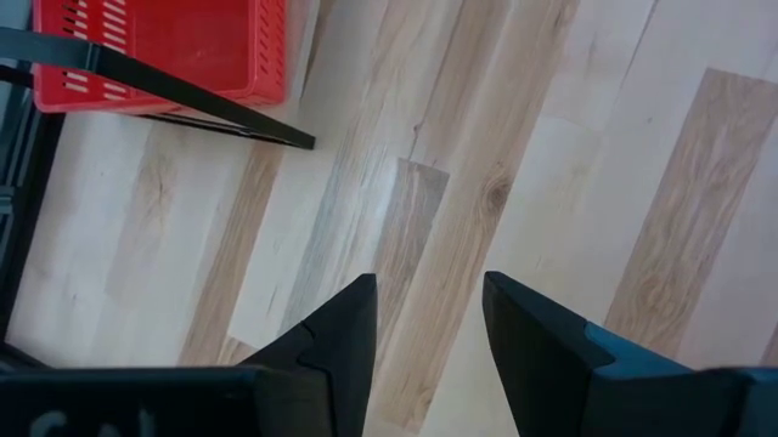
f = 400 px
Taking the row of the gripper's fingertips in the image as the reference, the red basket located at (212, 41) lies above it.
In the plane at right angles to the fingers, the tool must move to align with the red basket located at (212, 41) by 15.6 cm left and 8.5 cm up.
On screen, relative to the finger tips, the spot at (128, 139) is higher.
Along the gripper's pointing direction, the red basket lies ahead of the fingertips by 24.6 cm.
